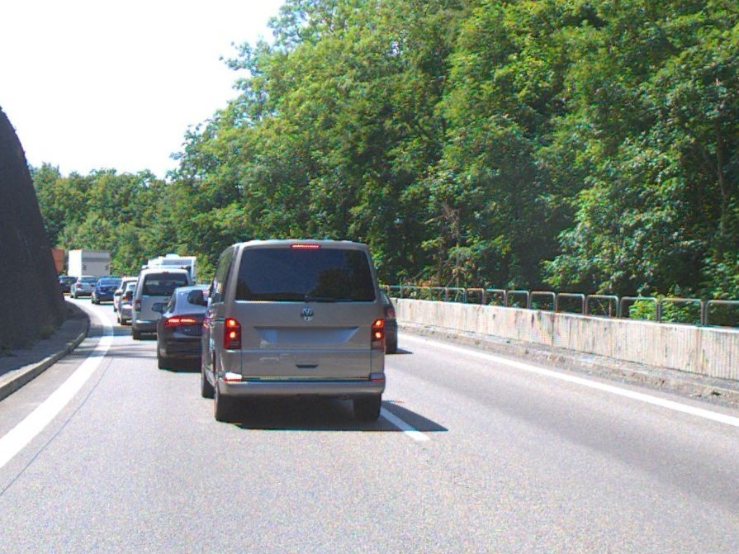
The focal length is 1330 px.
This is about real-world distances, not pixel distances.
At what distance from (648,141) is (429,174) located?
19.7m

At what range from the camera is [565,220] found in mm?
44464

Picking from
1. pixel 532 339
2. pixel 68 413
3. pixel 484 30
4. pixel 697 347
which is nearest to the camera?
pixel 68 413

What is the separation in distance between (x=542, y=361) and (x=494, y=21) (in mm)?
23811

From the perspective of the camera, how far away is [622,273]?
39065 mm

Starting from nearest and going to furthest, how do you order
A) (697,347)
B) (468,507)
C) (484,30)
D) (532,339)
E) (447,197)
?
(468,507) < (697,347) < (532,339) < (484,30) < (447,197)

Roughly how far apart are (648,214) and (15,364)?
807 inches

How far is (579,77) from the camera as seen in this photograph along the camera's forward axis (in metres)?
33.0

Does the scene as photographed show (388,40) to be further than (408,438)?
Yes

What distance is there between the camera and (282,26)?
77.4 metres

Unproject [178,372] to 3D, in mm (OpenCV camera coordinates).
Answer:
(-3212, 1536, 22262)

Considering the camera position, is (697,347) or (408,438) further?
(697,347)

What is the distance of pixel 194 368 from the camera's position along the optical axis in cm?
2335

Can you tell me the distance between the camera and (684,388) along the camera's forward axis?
19.3 metres

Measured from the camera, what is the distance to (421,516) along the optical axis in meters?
8.82

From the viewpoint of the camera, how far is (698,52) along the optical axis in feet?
93.3

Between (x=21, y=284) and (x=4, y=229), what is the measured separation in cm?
131

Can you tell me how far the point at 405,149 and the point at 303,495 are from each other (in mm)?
47263

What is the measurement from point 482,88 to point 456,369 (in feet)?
81.0

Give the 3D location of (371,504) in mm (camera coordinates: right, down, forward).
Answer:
(16, 1520, 9351)

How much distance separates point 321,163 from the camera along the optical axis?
73.4 m

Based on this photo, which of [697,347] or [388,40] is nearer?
[697,347]

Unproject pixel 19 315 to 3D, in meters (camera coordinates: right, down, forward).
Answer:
(-7.53, 0.80, 28.30)
